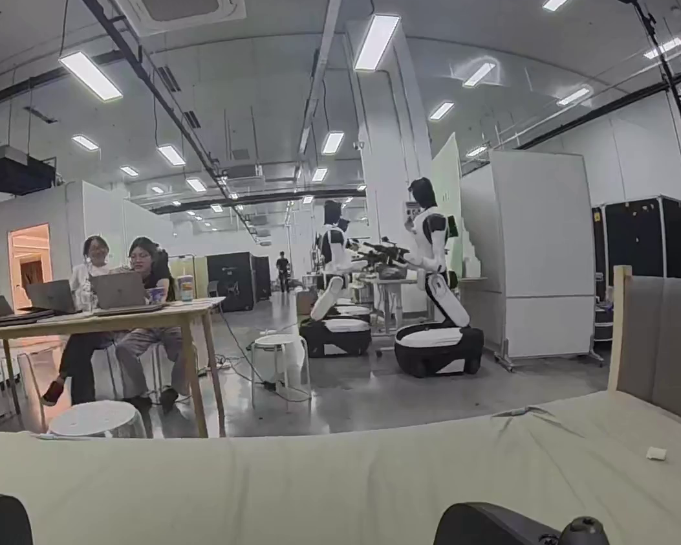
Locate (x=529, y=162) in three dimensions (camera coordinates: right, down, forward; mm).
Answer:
(1653, -958, 2912)

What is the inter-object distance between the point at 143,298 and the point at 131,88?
20.488ft

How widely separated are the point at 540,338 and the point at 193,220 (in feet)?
25.243

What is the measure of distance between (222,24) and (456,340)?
18.591 feet

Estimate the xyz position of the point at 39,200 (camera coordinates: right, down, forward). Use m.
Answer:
(-5.584, -1.639, 5.344)

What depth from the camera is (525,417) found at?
2.874 feet

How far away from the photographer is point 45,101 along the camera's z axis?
210.31 inches

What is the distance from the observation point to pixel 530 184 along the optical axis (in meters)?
2.911

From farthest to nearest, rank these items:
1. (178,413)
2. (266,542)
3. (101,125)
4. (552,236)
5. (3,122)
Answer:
1. (101,125)
2. (3,122)
3. (552,236)
4. (178,413)
5. (266,542)

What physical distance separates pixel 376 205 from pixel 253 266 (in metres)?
3.407

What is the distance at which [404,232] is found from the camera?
19.047 ft

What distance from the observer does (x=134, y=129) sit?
286.62 inches

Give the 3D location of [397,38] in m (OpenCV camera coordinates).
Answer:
(1.241, -4.073, 5.778)

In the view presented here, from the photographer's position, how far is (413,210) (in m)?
5.643

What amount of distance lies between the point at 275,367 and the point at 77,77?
384.2 centimetres

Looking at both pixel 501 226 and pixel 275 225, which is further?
pixel 275 225

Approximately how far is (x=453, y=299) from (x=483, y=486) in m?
2.437

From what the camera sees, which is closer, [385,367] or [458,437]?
[458,437]

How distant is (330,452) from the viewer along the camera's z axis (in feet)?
2.411

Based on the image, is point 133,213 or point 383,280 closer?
point 383,280

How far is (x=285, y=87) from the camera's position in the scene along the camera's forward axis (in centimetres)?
719.5

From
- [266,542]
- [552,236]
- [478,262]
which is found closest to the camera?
[266,542]

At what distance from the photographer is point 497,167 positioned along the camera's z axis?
2913 millimetres
